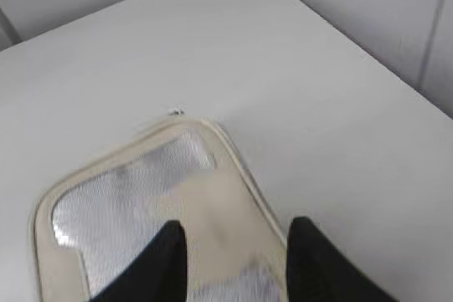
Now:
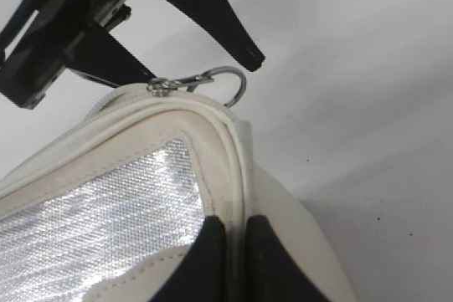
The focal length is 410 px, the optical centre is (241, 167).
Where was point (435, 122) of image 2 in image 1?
[262, 162]
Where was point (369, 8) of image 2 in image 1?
[223, 108]
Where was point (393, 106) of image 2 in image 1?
[241, 156]
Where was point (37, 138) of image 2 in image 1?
out of view
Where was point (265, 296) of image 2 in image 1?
on the gripper
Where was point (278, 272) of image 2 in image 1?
on the gripper
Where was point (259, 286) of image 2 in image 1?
on the gripper
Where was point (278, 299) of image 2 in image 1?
on the gripper
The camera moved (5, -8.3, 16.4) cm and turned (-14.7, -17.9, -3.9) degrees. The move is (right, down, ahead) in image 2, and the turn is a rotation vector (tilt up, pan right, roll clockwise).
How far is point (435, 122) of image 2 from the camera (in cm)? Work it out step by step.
In image 1: (262, 162)
Lens distortion: small
With the camera's turn undone = (262, 162) rotated by (14.7, 17.9, 3.9) degrees = (405, 55)
Shift in y = 55 − 122 = -67 px
Pixels from centre = 55 − 167 = -112 px
Depth = (focal length × move down − pixels from centre × move ahead) ÷ shift = (410 × (-8.3) − (-112) × 16.4) ÷ (-67) = (-3403 − (-1836.8)) ÷ (-67) = -1566.2 ÷ (-67) = 23.4 cm
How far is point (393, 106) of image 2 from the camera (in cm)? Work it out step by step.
In image 1: (241, 156)
Lens distortion: small
With the camera's turn undone = (241, 156) rotated by (14.7, 17.9, 3.9) degrees = (382, 48)
Shift in y = 48 − 106 = -58 px
Pixels from centre = 48 − 167 = -119 px
Depth = (focal length × move down − pixels from centre × move ahead) ÷ shift = (410 × (-8.3) − (-119) × 16.4) ÷ (-58) = (-3403 − (-1951.6)) ÷ (-58) = -1451.4 ÷ (-58) = 25.0 cm
